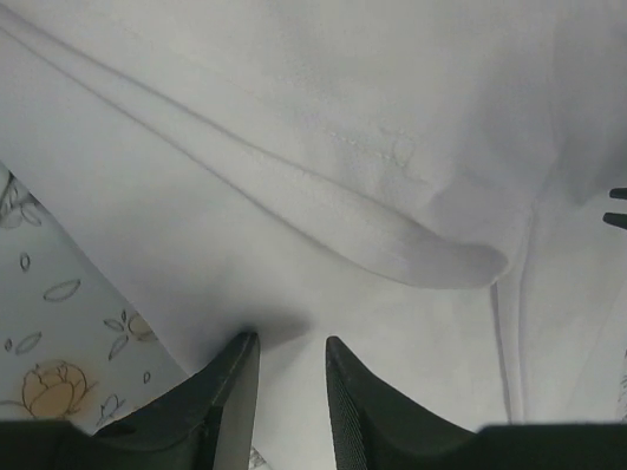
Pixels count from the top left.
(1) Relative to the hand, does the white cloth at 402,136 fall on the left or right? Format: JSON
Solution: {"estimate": "right"}
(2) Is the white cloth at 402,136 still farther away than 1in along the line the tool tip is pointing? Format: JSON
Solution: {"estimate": true}
